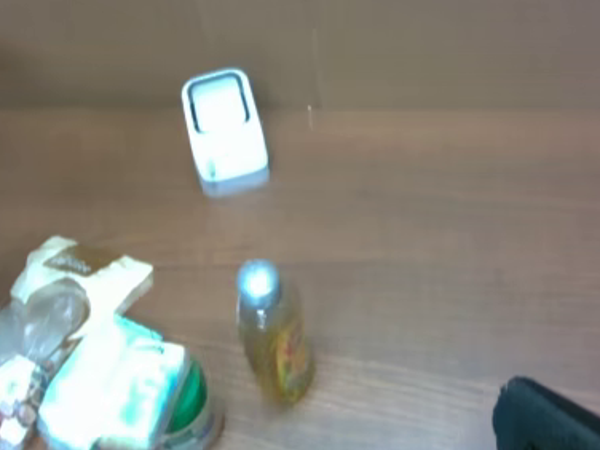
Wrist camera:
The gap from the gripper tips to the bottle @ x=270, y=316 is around 28.5 cm.
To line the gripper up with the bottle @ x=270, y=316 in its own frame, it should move 1.4 cm right and 15.5 cm down.
